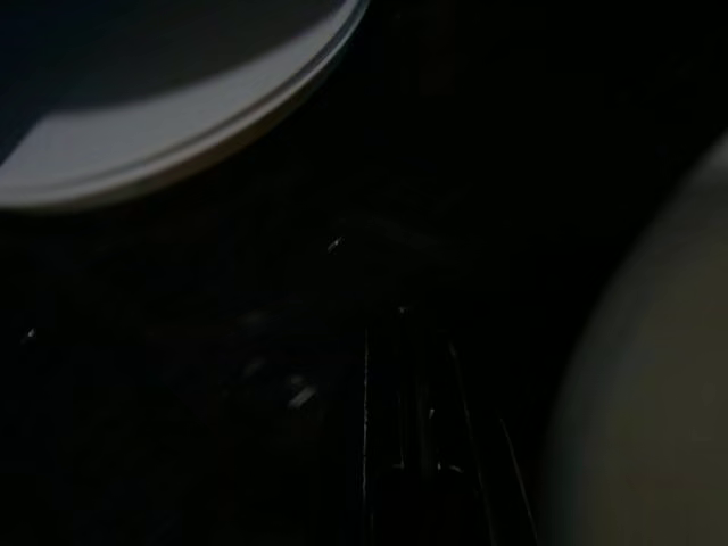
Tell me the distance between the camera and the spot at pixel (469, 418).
6 cm
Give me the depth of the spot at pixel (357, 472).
6 cm
